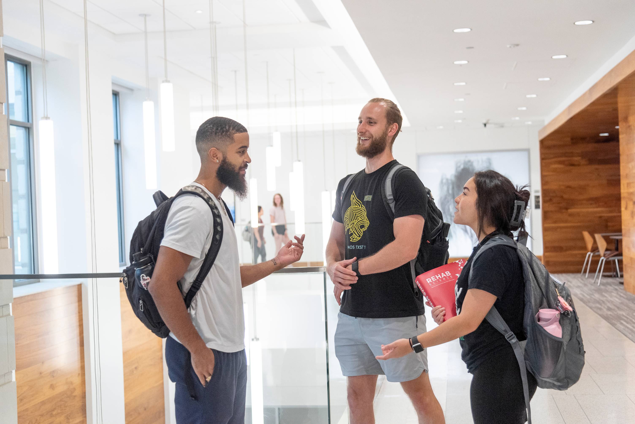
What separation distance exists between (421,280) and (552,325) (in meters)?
0.43

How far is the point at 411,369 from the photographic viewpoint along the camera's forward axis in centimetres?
206

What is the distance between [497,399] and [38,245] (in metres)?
5.99

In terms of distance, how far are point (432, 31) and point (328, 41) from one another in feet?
4.69

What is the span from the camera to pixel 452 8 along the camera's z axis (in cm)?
497

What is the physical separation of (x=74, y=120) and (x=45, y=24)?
1.07 meters

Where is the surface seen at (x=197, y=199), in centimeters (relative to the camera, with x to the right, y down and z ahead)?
(-36, -4, 167)

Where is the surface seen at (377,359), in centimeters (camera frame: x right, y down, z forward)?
(21, 51, 193)

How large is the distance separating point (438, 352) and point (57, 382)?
3.24 metres

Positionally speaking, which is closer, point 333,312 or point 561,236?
point 333,312

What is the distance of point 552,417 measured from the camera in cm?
361

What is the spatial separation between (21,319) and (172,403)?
11.7ft

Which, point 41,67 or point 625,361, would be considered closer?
point 625,361

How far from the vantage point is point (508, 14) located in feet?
17.0

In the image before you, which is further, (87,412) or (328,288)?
(87,412)

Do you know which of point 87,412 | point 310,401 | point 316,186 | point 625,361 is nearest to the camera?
point 310,401

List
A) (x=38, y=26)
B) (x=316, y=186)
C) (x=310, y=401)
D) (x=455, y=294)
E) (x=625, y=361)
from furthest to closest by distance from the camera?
1. (x=316, y=186)
2. (x=38, y=26)
3. (x=625, y=361)
4. (x=310, y=401)
5. (x=455, y=294)

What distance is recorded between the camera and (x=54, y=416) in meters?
3.69

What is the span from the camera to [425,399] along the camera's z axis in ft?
6.88

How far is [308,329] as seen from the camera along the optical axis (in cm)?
277

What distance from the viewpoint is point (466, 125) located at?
44.7 feet

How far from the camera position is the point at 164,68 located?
7.20 metres

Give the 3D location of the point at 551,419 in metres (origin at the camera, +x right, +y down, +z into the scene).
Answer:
(1.51, 1.33, 3.58)
